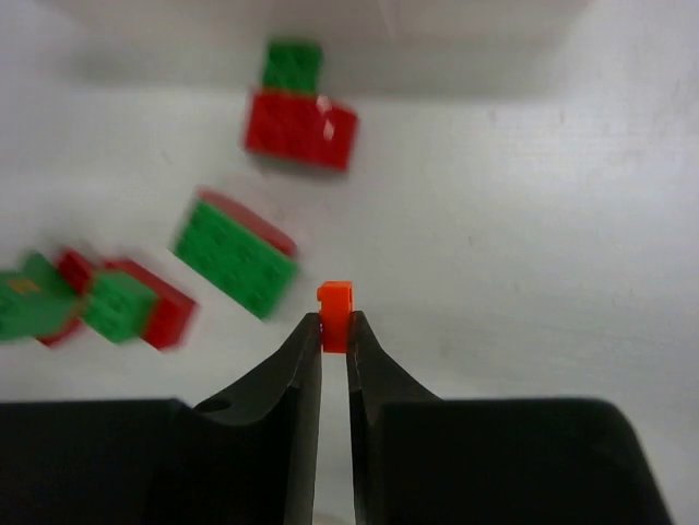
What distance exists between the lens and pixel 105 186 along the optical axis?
0.938 feet

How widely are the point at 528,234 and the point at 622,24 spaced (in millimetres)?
106

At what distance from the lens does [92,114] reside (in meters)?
0.286

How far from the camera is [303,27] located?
0.718 feet

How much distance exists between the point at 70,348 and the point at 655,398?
0.358 m

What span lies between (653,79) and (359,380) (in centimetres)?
20.9

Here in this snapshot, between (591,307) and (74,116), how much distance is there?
0.339 meters

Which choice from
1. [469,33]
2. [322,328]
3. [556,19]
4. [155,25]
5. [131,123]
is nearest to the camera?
[322,328]

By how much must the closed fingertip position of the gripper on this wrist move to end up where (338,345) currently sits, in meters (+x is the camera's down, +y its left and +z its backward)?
(0.008, -0.001, 0.002)

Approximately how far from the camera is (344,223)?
0.243 metres

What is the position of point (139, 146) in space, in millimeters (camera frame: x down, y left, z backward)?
(-77, 137, -277)

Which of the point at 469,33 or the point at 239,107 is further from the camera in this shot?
the point at 239,107

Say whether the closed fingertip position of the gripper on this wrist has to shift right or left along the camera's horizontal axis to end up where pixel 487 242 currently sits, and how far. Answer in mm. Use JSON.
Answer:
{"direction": "right", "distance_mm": 75}

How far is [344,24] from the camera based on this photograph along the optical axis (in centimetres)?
20.9

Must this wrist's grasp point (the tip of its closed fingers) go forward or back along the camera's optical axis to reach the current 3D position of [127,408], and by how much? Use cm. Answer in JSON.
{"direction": "back", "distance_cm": 11.5}

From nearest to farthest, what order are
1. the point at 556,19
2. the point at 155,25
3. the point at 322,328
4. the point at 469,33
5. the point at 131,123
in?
1. the point at 322,328
2. the point at 556,19
3. the point at 469,33
4. the point at 155,25
5. the point at 131,123

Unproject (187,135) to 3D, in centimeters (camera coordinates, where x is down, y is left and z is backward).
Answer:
(-8.1, 10.2, -26.7)

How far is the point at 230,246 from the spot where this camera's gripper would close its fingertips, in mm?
85

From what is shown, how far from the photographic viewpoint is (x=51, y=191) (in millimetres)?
299

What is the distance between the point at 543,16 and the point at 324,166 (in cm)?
12.5

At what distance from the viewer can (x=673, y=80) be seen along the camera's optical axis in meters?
0.197

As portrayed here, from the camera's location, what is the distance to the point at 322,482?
255mm

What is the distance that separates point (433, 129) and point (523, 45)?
0.058 metres

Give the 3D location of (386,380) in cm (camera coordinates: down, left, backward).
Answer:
(2.3, -0.7, -8.7)

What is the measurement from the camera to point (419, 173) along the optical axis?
0.755ft

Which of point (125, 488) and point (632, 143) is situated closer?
point (125, 488)

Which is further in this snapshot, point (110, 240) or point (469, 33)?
point (110, 240)
